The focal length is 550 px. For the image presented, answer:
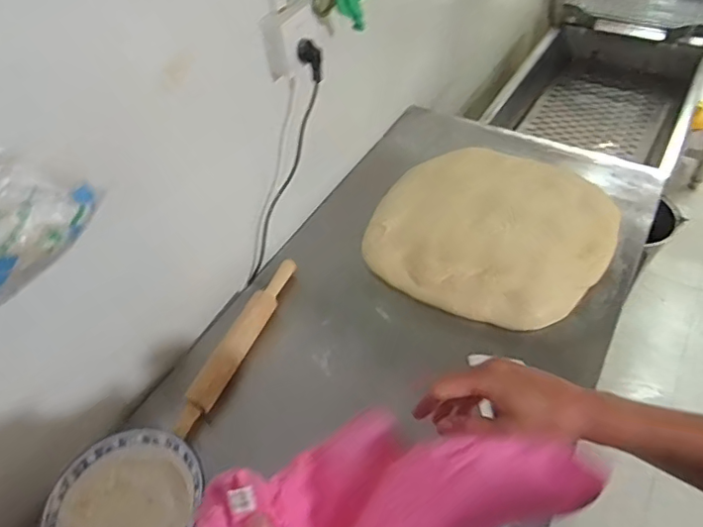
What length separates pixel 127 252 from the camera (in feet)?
2.623

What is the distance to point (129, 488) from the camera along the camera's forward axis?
0.694 m

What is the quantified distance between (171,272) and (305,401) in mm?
288

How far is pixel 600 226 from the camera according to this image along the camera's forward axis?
3.302 feet

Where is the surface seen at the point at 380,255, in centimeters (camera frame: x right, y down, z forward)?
(5.3, -1.5, 100.2)

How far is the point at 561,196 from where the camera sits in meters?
1.036

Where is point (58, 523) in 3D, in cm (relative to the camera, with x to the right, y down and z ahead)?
(-35.2, 31.2, 66.4)

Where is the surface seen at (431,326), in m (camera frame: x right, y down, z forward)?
(0.130, 0.102, 0.899)

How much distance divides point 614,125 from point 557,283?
0.948 m

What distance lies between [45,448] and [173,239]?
33.5cm

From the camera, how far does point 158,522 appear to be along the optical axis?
670mm

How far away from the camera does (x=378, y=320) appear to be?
2.998 ft

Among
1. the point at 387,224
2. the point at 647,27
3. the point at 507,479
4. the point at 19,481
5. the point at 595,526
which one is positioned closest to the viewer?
the point at 507,479

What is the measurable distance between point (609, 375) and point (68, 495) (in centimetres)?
161.1

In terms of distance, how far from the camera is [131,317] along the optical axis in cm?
81.8

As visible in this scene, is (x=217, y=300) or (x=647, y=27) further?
(x=647, y=27)

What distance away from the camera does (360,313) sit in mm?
933

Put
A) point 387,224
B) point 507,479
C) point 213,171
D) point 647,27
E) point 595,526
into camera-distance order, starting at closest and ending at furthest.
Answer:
point 507,479 → point 213,171 → point 387,224 → point 595,526 → point 647,27

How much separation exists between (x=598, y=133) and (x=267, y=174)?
112.1 centimetres

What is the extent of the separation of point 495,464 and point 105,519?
1.671 ft

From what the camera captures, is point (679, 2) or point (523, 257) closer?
point (523, 257)

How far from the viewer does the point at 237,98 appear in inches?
33.60
